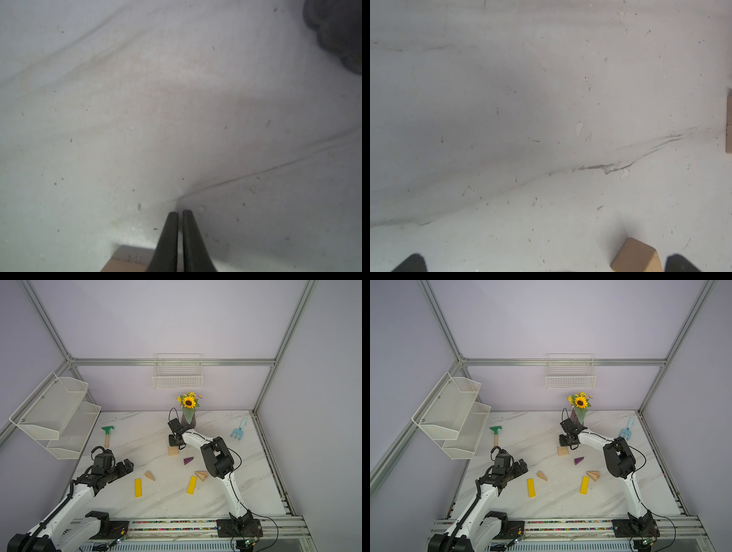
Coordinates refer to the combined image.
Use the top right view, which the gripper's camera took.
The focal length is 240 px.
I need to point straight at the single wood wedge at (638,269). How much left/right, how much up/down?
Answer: Right by 63 mm; down by 70 mm
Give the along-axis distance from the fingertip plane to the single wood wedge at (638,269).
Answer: 49 mm
